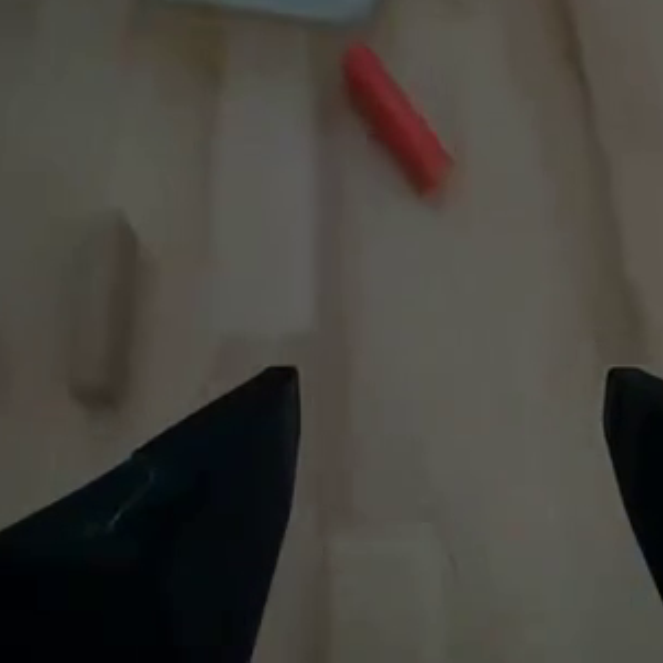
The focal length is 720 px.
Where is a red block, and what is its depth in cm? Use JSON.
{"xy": [400, 115], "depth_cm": 32.6}
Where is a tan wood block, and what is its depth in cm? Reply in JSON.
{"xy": [99, 312], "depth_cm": 29.2}
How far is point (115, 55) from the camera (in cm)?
35.4
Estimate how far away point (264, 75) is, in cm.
35.3
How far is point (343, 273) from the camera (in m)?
0.311
